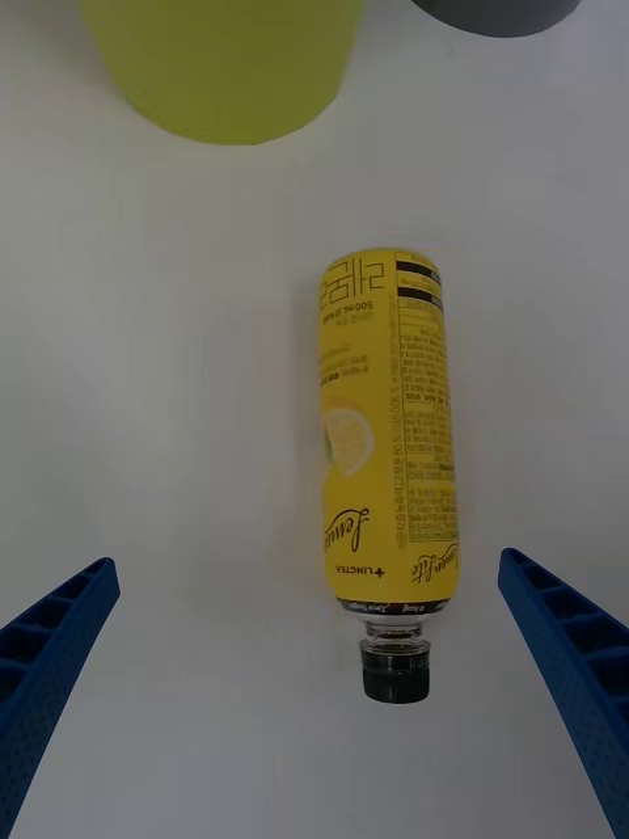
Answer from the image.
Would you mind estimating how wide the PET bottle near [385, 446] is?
roughly 5.9 centimeters
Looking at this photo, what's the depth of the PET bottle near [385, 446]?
roughly 22.5 centimeters
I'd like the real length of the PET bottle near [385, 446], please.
roughly 20.4 centimeters
